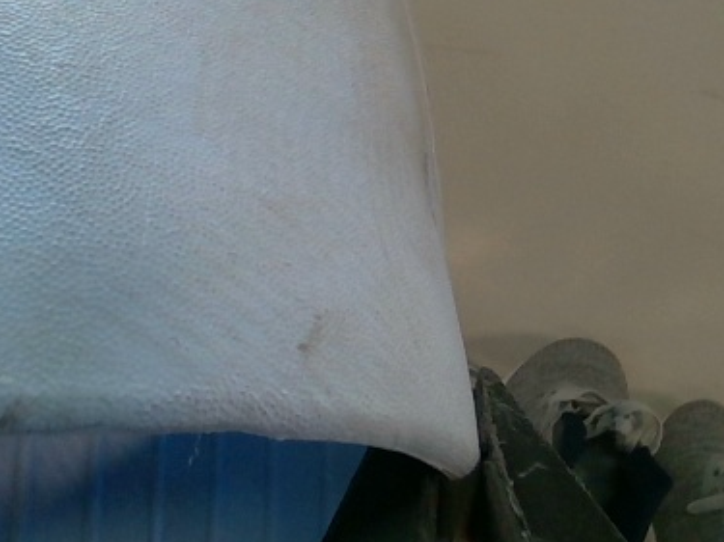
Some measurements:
- Can you tell how far point (334, 371) is from the camera, in millimetres? Format: JSON
- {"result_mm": 69}
- Looking at this photo, what's the depth of point (95, 153), in millimetres? Format: JSON
- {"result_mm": 67}
- I'm wondering how far point (51, 317) is from point (707, 107). Measure in millimetres. Format: JSON
- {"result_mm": 433}
- Estimate depth: point (66, 20). Measure in millimetres. Format: JSON
- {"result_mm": 71}
- Is point (707, 107) nearer to the point the photo was taken from than point (51, 317)? Format: JSON
- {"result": false}
- Estimate the distance between the camera and point (286, 188). Measure in millimetres. Format: JSON
- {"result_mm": 75}
- Depth to point (352, 292), please. Measure in millimetres. Format: JSON
- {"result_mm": 75}
